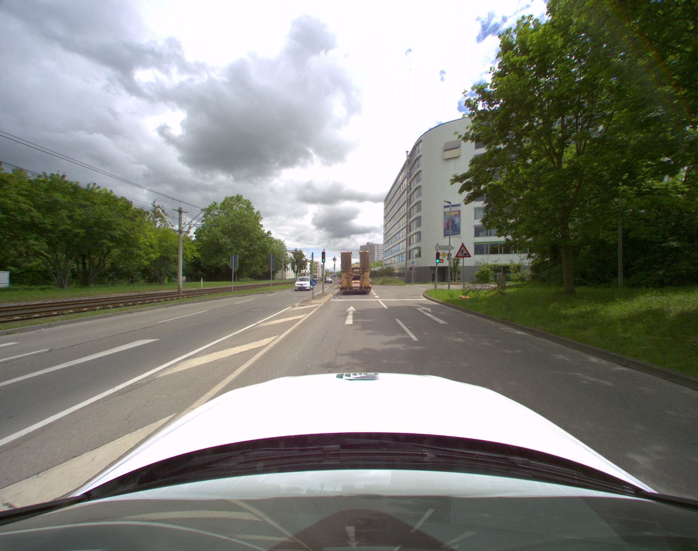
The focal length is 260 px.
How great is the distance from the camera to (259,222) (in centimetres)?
5602

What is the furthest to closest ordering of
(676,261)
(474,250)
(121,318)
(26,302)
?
(474,250), (26,302), (676,261), (121,318)

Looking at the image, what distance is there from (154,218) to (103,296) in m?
25.9

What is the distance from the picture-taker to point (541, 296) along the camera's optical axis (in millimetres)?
10310

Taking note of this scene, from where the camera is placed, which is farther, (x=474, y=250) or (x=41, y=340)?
(x=474, y=250)

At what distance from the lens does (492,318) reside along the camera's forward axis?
339 inches

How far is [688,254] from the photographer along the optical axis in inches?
442

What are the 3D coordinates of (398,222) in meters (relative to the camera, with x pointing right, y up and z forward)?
(13.18, 15.19, 77.59)

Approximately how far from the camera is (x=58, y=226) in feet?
57.2

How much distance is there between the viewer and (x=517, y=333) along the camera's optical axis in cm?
679

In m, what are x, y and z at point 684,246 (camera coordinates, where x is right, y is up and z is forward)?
(15.66, 1.31, 12.38)

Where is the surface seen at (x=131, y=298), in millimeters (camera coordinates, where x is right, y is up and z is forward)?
(-15785, -1737, 18572)

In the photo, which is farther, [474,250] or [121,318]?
[474,250]

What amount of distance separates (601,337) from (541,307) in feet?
10.6

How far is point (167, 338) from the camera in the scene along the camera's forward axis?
656cm

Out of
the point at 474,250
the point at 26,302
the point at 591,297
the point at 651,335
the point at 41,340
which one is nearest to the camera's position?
the point at 651,335

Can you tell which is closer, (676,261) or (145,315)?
(145,315)

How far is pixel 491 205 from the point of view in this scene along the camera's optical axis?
36.2 ft

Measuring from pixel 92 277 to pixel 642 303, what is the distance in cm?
3483

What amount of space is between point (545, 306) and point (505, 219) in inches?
195

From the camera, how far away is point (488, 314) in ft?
30.2

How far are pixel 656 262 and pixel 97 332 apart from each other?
2318 centimetres

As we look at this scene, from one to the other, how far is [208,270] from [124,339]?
60498 millimetres
